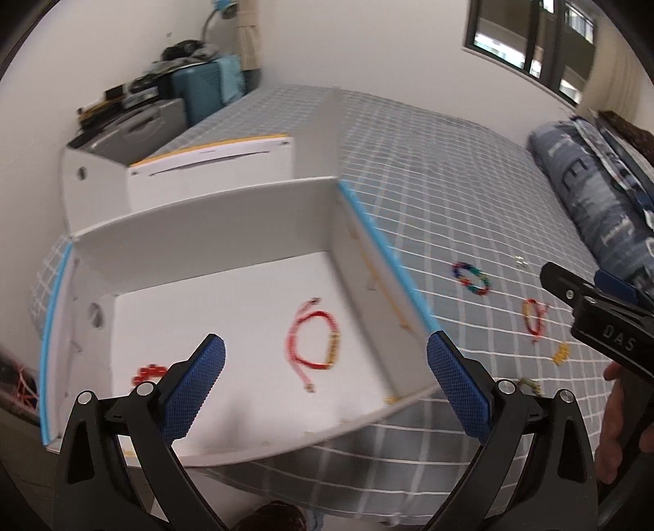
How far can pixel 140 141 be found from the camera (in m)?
0.575

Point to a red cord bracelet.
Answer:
(312, 341)

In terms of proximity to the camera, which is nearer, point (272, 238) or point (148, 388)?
point (148, 388)

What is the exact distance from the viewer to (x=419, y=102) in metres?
0.927

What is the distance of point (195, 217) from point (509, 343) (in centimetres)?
42.8

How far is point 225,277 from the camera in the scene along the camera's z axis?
0.308 metres

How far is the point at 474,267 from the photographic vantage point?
0.363 meters

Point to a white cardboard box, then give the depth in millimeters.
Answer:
[203,220], 245 millimeters

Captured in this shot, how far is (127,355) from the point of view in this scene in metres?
0.220

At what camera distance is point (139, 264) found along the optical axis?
9.72 inches

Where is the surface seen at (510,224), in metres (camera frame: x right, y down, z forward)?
(0.461, -0.111, 0.496)

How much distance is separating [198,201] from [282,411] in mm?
226

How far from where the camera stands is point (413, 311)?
0.184 metres

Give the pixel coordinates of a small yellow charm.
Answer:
(561,353)

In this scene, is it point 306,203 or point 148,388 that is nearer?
point 148,388

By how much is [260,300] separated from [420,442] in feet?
0.793

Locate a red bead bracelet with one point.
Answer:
(149, 372)

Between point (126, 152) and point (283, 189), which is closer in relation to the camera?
point (283, 189)

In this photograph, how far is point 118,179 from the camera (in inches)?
12.38

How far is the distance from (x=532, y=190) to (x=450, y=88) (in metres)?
0.585

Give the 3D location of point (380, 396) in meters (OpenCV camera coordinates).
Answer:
(0.057, 0.133, 0.232)
